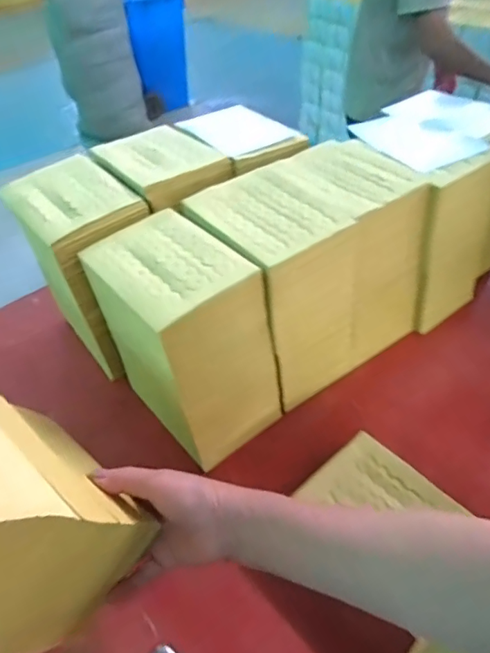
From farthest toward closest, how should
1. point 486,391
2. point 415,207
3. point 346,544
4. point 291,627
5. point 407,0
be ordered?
point 407,0
point 486,391
point 415,207
point 291,627
point 346,544

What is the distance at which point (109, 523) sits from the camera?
1.167 feet

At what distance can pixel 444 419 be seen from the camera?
0.57 metres

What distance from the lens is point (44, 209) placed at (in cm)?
54.5

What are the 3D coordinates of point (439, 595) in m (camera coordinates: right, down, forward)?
(0.132, 0.182, 0.332)

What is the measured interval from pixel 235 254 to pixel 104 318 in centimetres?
19.6

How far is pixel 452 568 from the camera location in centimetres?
33.3

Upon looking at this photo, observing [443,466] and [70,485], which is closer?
[70,485]

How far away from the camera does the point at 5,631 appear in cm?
30.8

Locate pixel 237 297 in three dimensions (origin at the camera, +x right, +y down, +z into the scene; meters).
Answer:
(-0.007, -0.027, 0.460)

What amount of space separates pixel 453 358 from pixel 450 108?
0.37 metres

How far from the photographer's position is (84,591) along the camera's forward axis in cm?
35.0

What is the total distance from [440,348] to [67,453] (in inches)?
19.66

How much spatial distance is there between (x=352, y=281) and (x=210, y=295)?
0.632ft

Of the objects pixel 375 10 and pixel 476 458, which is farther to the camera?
pixel 375 10

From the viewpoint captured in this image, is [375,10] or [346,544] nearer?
[346,544]

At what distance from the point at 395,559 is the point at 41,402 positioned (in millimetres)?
456

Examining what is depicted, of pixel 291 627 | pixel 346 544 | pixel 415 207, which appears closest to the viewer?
pixel 346 544

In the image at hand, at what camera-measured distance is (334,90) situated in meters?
2.57

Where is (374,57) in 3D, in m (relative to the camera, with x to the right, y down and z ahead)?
(0.390, -0.808, 1.474)

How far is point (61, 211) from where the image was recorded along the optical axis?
542 mm

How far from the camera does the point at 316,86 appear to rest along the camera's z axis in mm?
2625

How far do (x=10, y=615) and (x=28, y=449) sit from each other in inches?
4.30
